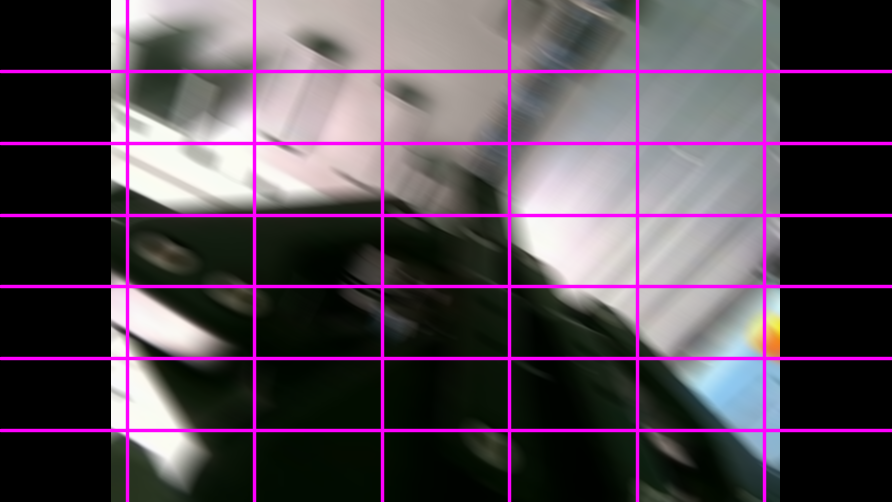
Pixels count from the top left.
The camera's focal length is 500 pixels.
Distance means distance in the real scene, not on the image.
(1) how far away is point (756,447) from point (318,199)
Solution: 382mm.
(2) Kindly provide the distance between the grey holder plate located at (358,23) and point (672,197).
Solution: 201mm.
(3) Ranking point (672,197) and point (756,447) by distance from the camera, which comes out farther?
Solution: Point (756,447).
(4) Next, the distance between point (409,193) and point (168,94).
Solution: 129mm.
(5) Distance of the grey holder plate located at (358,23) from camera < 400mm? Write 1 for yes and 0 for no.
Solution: 1
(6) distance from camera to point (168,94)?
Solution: 240mm.
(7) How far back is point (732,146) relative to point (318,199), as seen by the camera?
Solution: 168mm.
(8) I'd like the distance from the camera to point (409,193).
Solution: 258mm.
